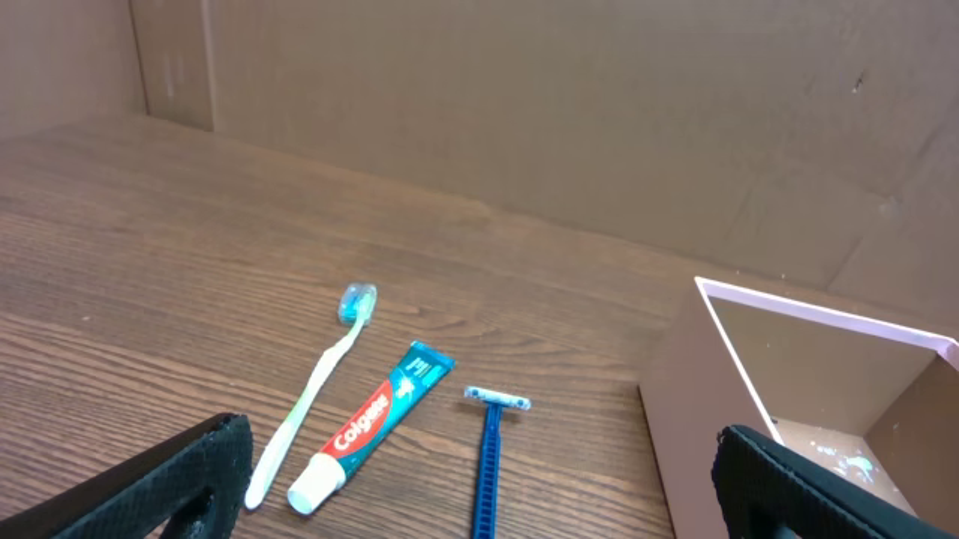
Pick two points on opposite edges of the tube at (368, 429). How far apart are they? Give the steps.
Actual span: about 2.1 cm
Edge pixels: (353, 415), (381, 441)
Apparent span = sqrt((381 - 353)^2 + (441 - 415)^2) = 38 px
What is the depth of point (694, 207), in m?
0.583
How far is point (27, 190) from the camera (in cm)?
43.6
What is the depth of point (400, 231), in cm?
51.3
